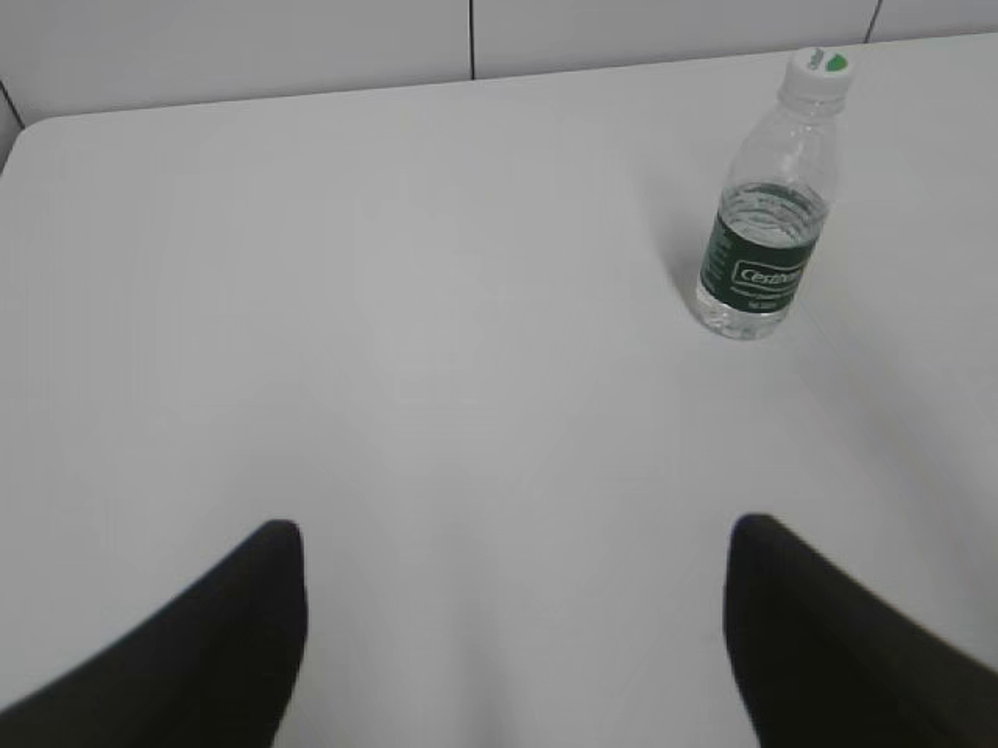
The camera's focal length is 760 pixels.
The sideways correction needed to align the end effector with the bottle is 14cm to the right.
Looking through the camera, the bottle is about 42cm away.
